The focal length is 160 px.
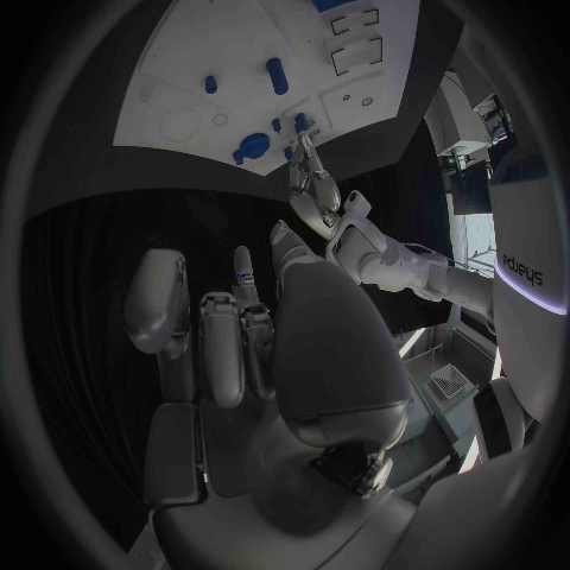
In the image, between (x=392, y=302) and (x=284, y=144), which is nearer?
(x=284, y=144)

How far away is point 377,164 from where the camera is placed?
0.53 meters

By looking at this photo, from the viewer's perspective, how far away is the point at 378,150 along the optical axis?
40.8cm

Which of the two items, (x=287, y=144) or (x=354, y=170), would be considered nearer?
(x=287, y=144)

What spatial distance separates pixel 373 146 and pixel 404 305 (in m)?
1.15

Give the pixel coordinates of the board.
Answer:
[179, 71]

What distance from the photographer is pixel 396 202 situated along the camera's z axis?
3.362 ft

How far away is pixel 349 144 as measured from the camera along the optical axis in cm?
36.2

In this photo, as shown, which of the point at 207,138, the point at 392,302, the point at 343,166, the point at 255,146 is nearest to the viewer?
the point at 207,138

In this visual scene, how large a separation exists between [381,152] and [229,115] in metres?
0.52

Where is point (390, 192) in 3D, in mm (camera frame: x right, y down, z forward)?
(864, -582, 1015)

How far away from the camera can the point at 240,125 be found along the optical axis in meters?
0.21

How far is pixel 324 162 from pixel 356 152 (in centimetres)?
11.1

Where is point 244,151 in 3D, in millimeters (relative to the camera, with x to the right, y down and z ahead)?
(-74, -210, 268)

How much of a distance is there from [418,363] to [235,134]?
133.34 inches

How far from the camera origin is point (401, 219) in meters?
1.04

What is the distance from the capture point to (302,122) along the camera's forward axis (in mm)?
215

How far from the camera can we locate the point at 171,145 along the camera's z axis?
0.18 m
